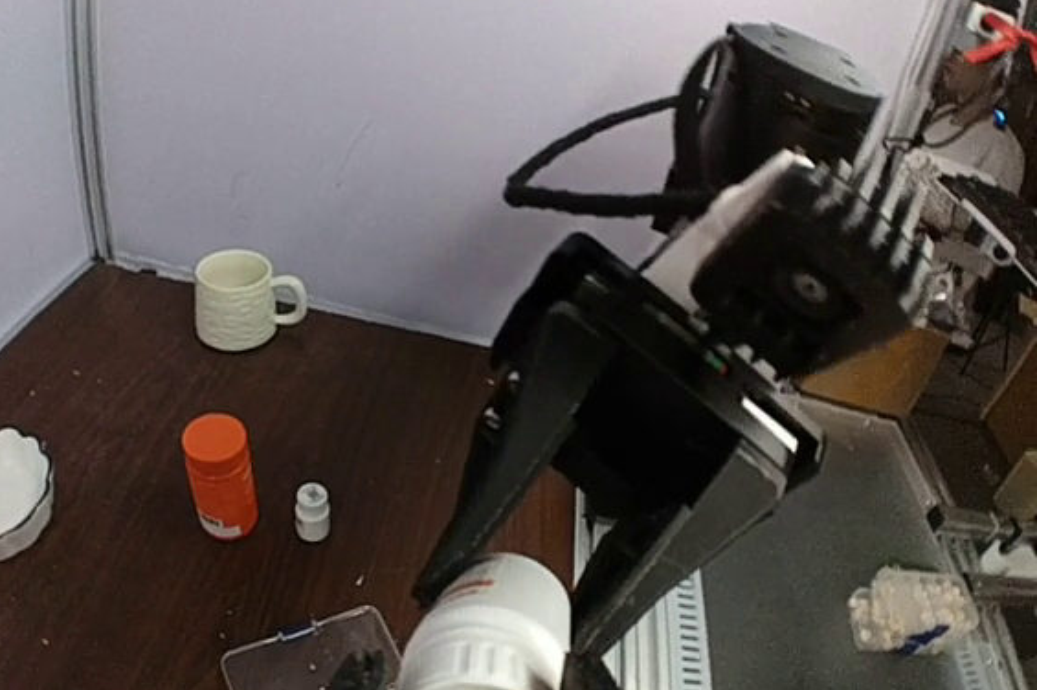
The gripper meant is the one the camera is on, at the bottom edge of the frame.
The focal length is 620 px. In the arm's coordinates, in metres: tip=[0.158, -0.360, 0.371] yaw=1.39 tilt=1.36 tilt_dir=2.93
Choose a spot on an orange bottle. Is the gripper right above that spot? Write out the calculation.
Orange bottle: pixel (215, 441)
Going straight down, the gripper lands at: (473, 683)
Gap right in the image ~ -0.163 m
Gap up in the image ~ 0.278 m
Image right, in the arm's axes = (cos(yaw), sin(yaw)) = (cos(1.39), sin(1.39)) = (0.180, 0.984)
Image up, in the arm's axes = (-sin(yaw), cos(yaw)) = (-0.984, 0.180)
Move = gap right * image right + gap up * image up = -0.163 * (0.180, 0.984) + 0.278 * (-0.984, 0.180) = (-0.303, -0.110) m
Target = tip + move = (0.158, -0.360) + (-0.303, -0.110) = (-0.145, -0.470) m
Length of the move = sqrt((-0.303)**2 + (-0.110)**2) = 0.322 m
Lined up (within 0.02 m)? 0.322 >= 0.02, so no
